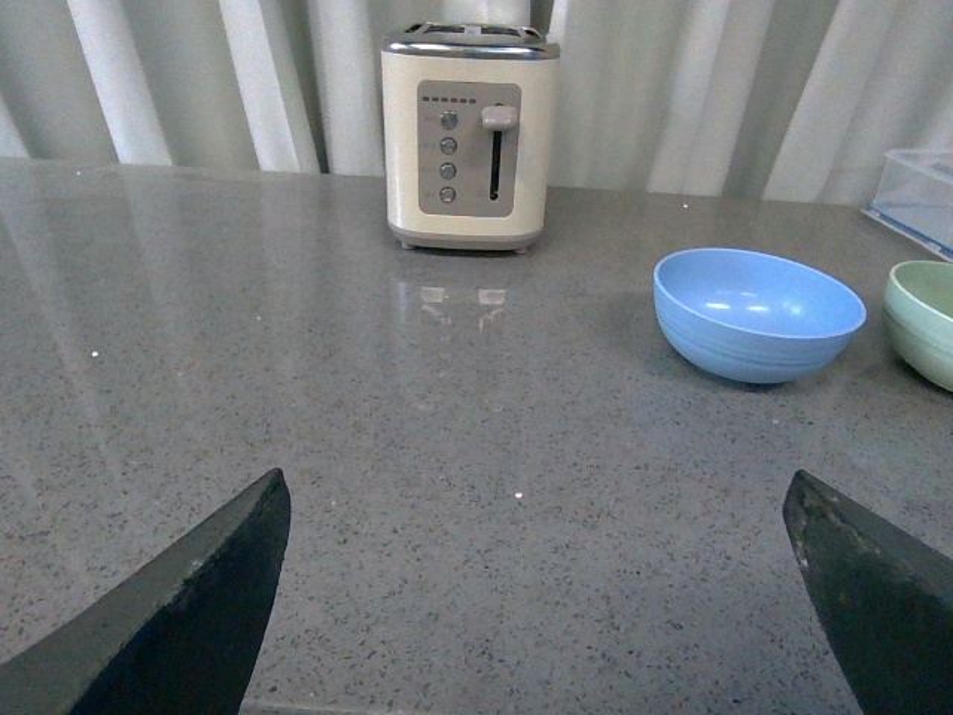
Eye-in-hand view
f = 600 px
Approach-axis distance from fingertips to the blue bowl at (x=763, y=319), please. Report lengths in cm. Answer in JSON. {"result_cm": 34.0}
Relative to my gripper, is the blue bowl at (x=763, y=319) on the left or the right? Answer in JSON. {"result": "right"}
